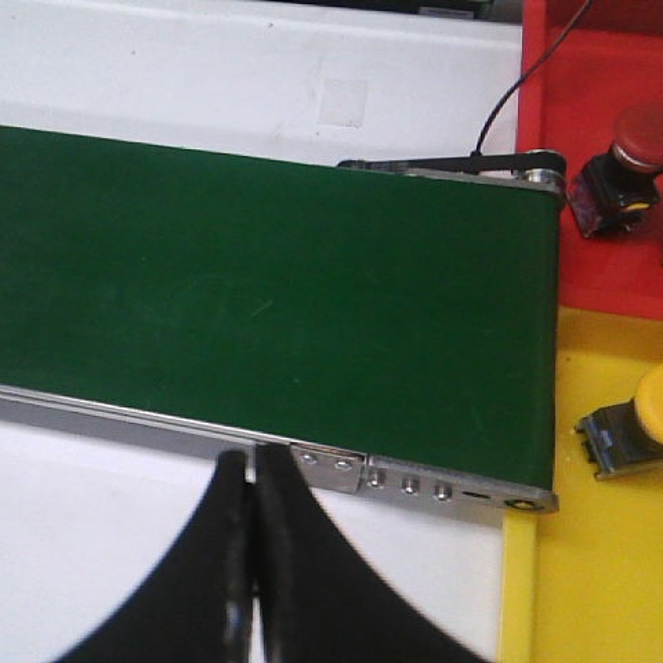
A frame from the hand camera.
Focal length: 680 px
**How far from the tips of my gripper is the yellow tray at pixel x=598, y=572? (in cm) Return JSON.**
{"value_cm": 28.5}

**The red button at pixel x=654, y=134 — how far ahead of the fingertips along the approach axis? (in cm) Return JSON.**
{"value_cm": 25.6}

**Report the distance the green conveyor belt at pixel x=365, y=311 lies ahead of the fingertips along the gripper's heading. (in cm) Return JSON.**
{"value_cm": 20.4}

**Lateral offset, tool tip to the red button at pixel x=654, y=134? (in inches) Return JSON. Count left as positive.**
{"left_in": -7.8}

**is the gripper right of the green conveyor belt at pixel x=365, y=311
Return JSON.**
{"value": false}

